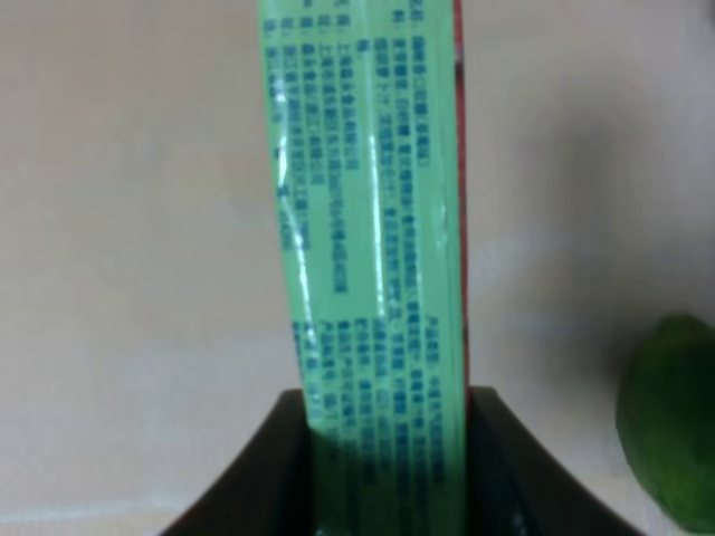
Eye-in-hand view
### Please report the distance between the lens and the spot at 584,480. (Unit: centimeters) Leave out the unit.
31.2

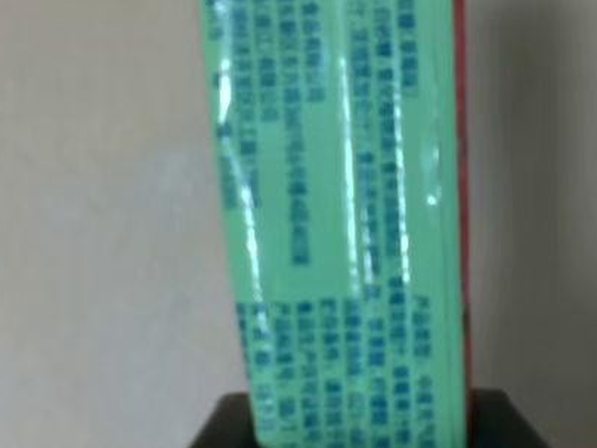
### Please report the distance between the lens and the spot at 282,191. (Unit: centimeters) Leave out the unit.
9.6

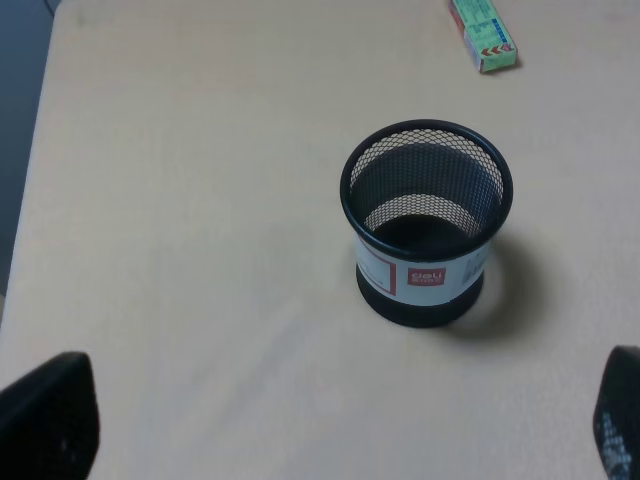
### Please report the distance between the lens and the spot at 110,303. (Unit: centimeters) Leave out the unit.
41.5

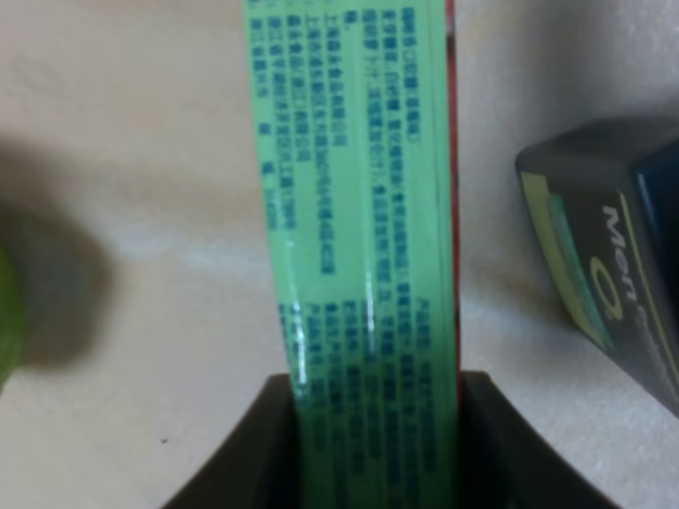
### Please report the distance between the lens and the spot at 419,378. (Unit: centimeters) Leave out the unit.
9.8

